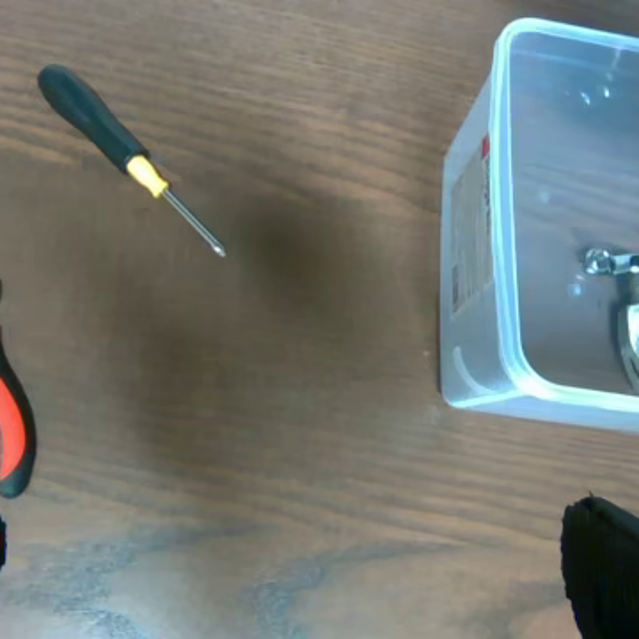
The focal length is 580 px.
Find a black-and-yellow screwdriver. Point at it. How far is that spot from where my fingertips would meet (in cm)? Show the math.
Where the fingertips would meet: pixel (279, 524), depth ≈ 9.5 cm
Black-and-yellow screwdriver: pixel (73, 98), depth ≈ 33.0 cm
Ahead = object depth - fingertip depth = 33.0 - 9.5 = 23.5 cm
Right of the fingertips ≈ -12.1 cm
Down from the fingertips ≈ -16.1 cm
Straight-line distance = sqrt(ahead^2 + right^2 + down^2) = sqrt(23.5^2 + (-12.1)^2 + (-16.1)^2) = 30.9 cm
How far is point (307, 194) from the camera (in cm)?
34.1
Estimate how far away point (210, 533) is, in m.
0.276
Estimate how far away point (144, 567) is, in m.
0.268
